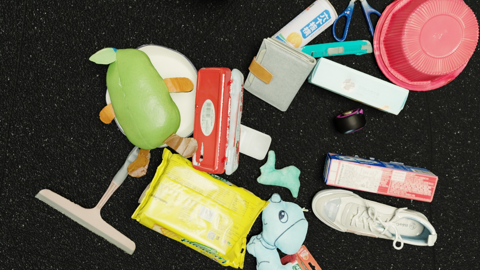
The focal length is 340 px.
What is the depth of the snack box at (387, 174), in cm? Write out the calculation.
Edge pixels: (324, 167), (436, 186)
True size ≈ 22.6 cm
Size in pixels = sqrt((436 - 324)^2 + (186 - 167)^2) = 114 px
Depth = focal length * true size / size in pixels = 340 * 22.6 / 114 = 67.4 cm
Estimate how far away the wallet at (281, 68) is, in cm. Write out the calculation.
Edge pixels: (291, 46), (263, 101)
True size ≈ 11.6 cm
Size in pixels = sqrt((291 - 263)^2 + (101 - 46)^2) = 62 px
Depth = focal length * true size / size in pixels = 340 * 11.6 / 62 = 63.6 cm
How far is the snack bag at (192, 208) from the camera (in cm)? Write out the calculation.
Edge pixels: (138, 200), (245, 253)
True size ≈ 23.9 cm
Size in pixels = sqrt((245 - 138)^2 + (253 - 200)^2) = 119 px
Depth = focal length * true size / size in pixels = 340 * 23.9 / 119 = 68.3 cm
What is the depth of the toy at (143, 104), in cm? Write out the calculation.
Edge pixels: (135, 48), (135, 177)
True size ≈ 24.3 cm
Size in pixels = 177 - 48 = 129 px
Depth = focal length * true size / size in pixels = 340 * 24.3 / 129 = 64.0 cm
